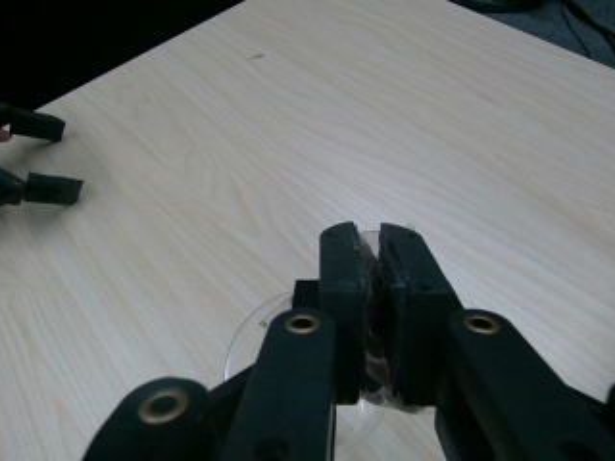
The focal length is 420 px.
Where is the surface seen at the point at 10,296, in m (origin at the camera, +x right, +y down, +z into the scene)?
(-0.224, 0.050, 0.326)

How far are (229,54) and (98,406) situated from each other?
0.372 m

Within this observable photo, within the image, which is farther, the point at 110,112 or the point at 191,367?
the point at 110,112

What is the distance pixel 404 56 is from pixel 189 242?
0.293 meters

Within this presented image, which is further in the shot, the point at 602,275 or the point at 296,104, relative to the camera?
the point at 296,104

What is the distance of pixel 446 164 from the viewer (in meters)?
0.345

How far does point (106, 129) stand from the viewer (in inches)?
16.76

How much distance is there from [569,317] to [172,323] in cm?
26.6

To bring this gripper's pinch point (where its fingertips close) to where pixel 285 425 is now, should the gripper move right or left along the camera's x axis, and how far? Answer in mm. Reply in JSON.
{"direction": "left", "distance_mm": 18}

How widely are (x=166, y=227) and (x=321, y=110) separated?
0.590 ft

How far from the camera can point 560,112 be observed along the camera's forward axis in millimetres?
363

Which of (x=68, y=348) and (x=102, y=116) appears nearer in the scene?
(x=68, y=348)

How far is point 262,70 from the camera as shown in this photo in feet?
1.473

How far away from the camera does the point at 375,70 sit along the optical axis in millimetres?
426

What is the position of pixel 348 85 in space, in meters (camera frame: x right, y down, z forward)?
(0.042, -0.146, 0.418)

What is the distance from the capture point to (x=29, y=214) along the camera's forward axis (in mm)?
371

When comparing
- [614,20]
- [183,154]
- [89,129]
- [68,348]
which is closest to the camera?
[68,348]

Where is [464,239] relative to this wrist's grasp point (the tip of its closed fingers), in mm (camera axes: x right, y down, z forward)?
(101, 0, 191)

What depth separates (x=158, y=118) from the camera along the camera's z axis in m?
0.424

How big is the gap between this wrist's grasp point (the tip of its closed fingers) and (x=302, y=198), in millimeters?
235

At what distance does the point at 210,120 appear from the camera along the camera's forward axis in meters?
0.413

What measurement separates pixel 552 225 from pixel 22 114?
1.516ft

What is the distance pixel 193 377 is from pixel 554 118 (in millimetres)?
363

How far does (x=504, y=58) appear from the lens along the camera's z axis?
0.414 meters

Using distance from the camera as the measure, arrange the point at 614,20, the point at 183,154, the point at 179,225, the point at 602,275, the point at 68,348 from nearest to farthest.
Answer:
the point at 602,275
the point at 68,348
the point at 179,225
the point at 183,154
the point at 614,20

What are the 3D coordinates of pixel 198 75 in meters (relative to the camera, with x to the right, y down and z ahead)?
(-0.116, -0.167, 0.456)

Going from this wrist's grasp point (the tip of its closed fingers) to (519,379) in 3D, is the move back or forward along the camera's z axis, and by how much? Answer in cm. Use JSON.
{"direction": "back", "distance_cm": 5.3}
